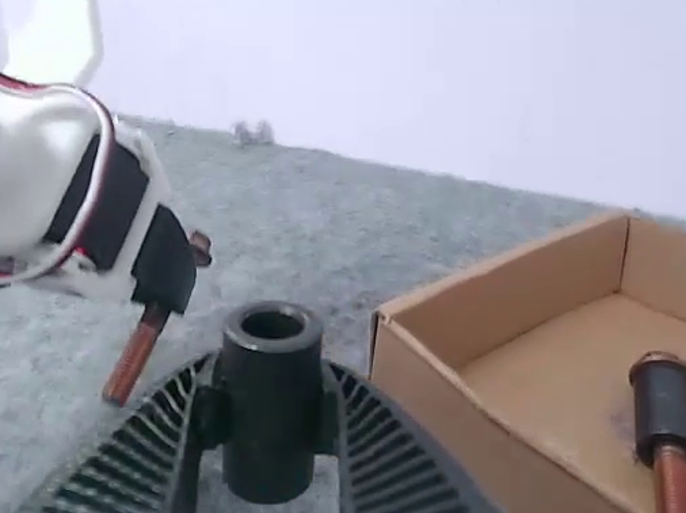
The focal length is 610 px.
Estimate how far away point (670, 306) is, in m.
0.270
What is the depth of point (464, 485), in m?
0.085
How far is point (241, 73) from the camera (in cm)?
51.9
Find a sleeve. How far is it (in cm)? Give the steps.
Position in the image: (269, 409)
Edge pixels: (270, 301), (270, 504)
Span in pixels = 504 - 301 = 203 px
Actual span: about 3.8 cm
Distance from the camera = focal length * actual span / span in pixels = 610 * 3.8 / 203 = 11.4 cm
